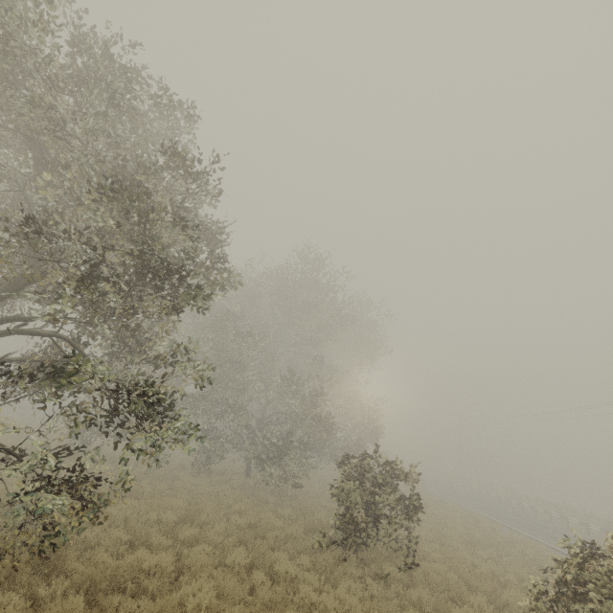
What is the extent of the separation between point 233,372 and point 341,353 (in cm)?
1556

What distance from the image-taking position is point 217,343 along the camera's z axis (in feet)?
61.2

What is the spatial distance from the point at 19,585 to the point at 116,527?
4608mm

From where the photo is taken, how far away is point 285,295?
21.9 m

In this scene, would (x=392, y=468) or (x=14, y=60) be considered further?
(x=392, y=468)

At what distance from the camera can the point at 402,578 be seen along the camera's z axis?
9.17m

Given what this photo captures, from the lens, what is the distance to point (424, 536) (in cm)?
1417

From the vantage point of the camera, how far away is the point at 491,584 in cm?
901

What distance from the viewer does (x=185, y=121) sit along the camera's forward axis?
885 cm

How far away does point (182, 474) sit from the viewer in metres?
17.2

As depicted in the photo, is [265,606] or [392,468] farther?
[392,468]

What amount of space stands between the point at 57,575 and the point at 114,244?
7344 mm

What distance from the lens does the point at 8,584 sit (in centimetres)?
597

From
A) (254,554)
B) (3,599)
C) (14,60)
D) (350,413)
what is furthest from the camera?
(350,413)

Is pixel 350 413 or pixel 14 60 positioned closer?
pixel 14 60

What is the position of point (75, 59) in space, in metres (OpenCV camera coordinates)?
(-5.07, -5.40, 6.71)

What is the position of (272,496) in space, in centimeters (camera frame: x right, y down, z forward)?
(-180, 1007, 1623)

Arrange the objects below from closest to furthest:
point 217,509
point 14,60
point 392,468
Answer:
point 14,60
point 392,468
point 217,509

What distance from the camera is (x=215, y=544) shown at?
9898 mm

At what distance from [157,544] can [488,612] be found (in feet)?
29.6

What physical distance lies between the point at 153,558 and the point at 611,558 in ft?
32.7
